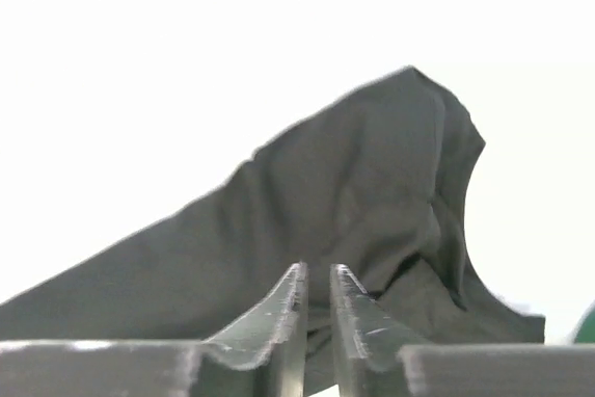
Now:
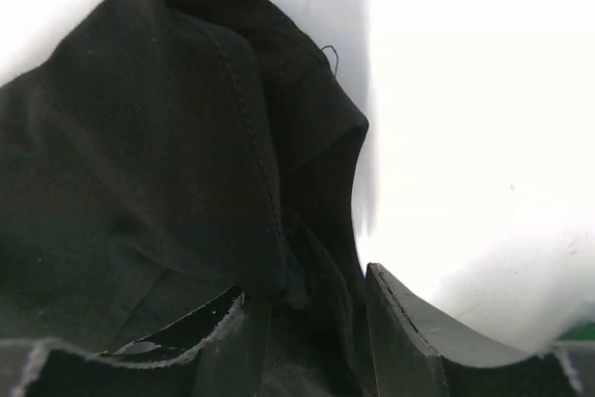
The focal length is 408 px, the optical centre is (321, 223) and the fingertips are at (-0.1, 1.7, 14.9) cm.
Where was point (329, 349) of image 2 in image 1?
[447, 281]
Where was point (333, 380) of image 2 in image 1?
[453, 298]
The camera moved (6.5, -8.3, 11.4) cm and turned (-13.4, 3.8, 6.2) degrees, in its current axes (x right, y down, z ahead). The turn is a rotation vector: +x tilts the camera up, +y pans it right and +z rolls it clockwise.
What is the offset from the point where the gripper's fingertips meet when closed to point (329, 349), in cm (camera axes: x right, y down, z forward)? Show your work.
Match in image 1: (447, 281)
Lens distortion: small
Without the rotation = (447, 281) rotated by (13.4, -3.8, -6.2) degrees = (418, 173)
Parallax in y = 173 - 349 = -176 px
Pixels from centre = 173 - 223 = -50 px
Depth = (focal length * move down - pixels from centre * move ahead) / parallax = (408 * (-8.3) - (-50) * 11.4) / (-176) = (-3386.4 - (-570)) / (-176) = -2816.4 / (-176) = 16.0 cm
Right of the camera = (x - centre x) * depth / focal length = (329 - 321) * 16.0 / 408 = 0.3 cm
Down from the camera = (y - centre y) * depth / focal length = (349 - 223) * 16.0 / 408 = 4.9 cm
From the fingertips = (right, down, depth) - fingertips = (0.3, 4.9, 16.0) - (-0.1, 1.7, 14.9) = (0.4, 3.2, 1.1) cm
Would closing now pinch that exact spot? no
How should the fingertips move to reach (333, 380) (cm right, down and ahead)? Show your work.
Match in image 1: (453, 298)
Lens distortion: small
Without the rotation = (453, 298) rotated by (13.4, -3.8, -6.2) degrees = (424, 189)
Parallax in y = 189 - 380 = -191 px
Pixels from centre = 189 - 223 = -34 px
Depth = (focal length * move down - pixels from centre * move ahead) / parallax = (408 * (-8.3) - (-34) * 11.4) / (-191) = (-3386.4 - (-387.6)) / (-191) = -2998.8 / (-191) = 15.7 cm
Right of the camera = (x - centre x) * depth / focal length = (333 - 321) * 15.7 / 408 = 0.5 cm
Down from the camera = (y - centre y) * depth / focal length = (380 - 223) * 15.7 / 408 = 6.0 cm
From the fingertips = (right, down, depth) - fingertips = (0.5, 6.0, 15.7) - (-0.1, 1.7, 14.9) = (0.6, 4.3, 0.8) cm
Would closing now pinch that exact spot? no
